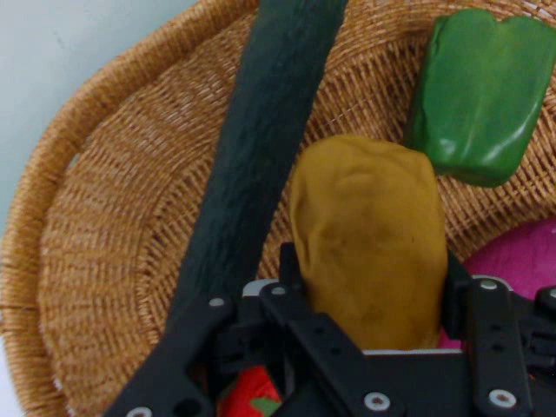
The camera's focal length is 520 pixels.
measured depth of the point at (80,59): 17.8 in
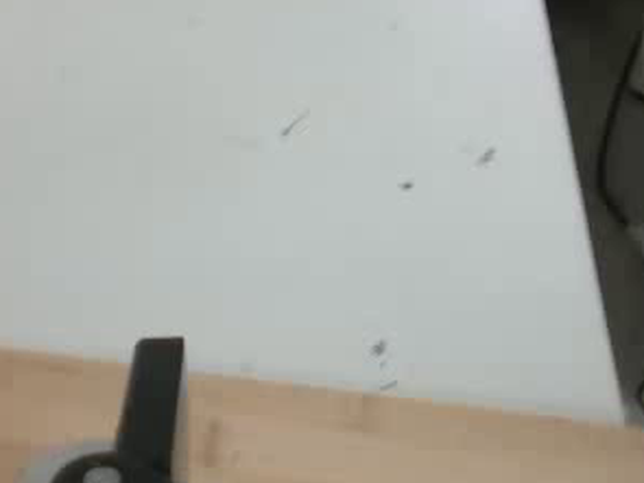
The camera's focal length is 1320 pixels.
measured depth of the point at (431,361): 23.0 in
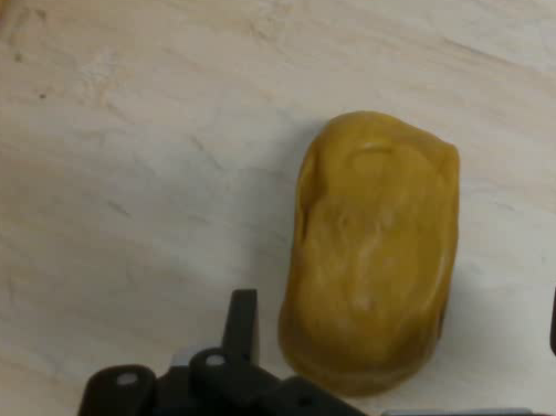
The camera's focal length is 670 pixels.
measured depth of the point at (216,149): 9.3 in
